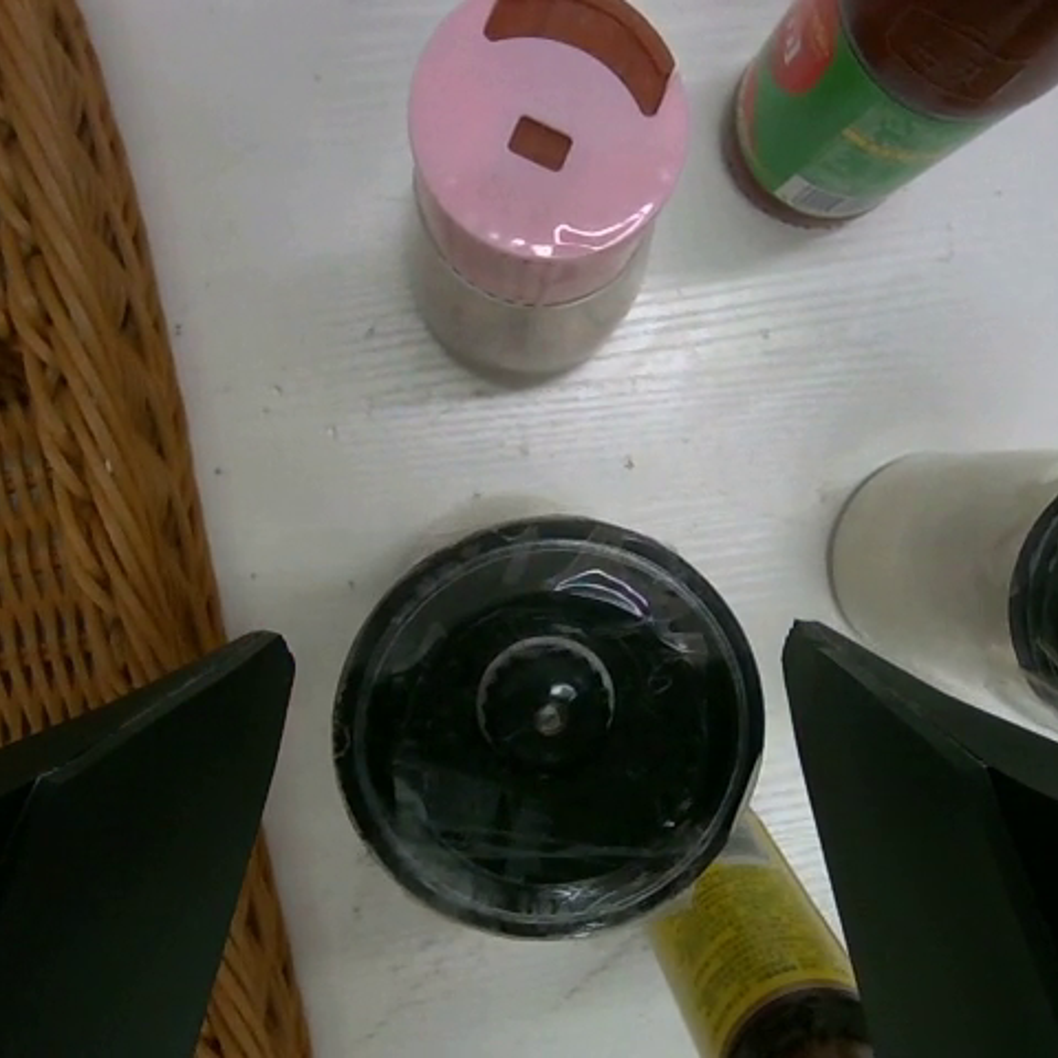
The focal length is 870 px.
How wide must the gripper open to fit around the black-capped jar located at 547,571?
6.2 cm.
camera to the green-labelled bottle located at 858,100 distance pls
18.0 cm.
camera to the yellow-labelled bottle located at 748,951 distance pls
18.0 cm.
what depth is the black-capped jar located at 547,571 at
12.2 cm.
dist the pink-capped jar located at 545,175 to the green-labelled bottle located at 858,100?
8.1 cm.
